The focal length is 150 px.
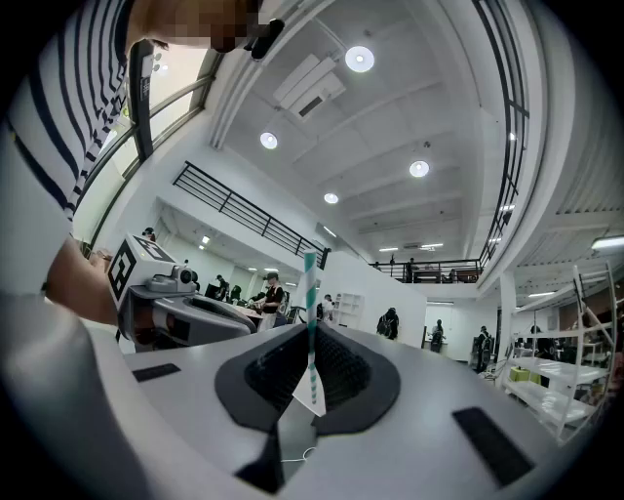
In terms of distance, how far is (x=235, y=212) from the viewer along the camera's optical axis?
3967 mm

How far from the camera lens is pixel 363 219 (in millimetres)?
7346

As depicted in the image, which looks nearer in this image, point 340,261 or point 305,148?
point 305,148

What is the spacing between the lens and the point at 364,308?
4289 millimetres

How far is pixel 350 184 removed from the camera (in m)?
5.592

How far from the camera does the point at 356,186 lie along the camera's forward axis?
5623 millimetres

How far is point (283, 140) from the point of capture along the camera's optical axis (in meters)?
4.248

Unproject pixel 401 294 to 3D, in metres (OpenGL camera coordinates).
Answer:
(2.513, -1.256, -3.758)

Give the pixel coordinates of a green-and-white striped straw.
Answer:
(311, 323)

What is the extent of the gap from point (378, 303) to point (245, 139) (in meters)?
6.813

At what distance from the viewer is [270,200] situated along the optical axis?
15.930ft

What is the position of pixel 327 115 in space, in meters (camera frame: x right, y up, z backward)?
(0.384, 3.846, -3.305)

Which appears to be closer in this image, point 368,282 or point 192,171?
point 192,171

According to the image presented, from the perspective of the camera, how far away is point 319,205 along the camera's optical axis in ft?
20.851

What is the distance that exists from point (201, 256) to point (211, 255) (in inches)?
20.09

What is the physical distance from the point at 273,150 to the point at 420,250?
29.546 ft

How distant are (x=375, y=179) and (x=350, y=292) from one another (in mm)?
4294

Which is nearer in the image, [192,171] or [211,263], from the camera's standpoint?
[192,171]
